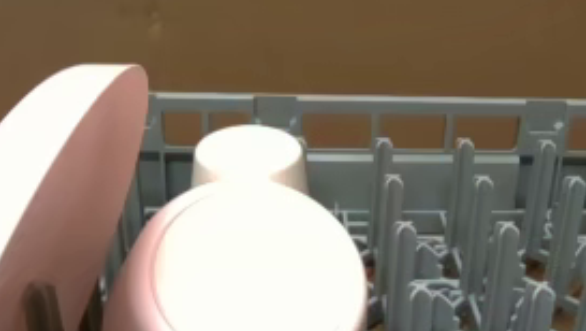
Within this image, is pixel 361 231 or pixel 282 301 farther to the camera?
pixel 361 231

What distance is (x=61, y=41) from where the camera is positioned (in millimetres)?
610

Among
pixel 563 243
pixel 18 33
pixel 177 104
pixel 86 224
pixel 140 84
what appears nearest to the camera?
pixel 140 84

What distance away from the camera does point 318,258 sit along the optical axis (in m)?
0.289

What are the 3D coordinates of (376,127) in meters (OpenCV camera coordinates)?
(0.059, -0.026, 0.480)

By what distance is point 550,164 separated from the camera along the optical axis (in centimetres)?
46.2

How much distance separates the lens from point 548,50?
1.911ft

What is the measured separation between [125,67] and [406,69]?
39.1cm

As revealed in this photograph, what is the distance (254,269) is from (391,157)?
192 mm

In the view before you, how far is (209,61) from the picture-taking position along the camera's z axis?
60.8 cm

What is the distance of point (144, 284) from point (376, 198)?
0.215 m

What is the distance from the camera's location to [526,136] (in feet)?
1.574

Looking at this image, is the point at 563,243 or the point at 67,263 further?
the point at 563,243

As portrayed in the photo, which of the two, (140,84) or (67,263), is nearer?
(140,84)

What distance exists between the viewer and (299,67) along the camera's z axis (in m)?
0.604

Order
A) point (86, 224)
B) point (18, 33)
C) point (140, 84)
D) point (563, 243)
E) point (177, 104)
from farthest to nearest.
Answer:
point (18, 33) → point (177, 104) → point (563, 243) → point (86, 224) → point (140, 84)

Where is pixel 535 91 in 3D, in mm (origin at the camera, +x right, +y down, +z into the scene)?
(214, -65, 598)

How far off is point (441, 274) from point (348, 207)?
94 millimetres

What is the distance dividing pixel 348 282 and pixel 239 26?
0.356m

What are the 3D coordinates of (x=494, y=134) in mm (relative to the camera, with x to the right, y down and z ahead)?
(152, -23, 515)

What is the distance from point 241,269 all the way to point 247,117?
0.218 metres

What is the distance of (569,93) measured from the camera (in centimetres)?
59.7

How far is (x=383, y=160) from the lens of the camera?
0.449 metres
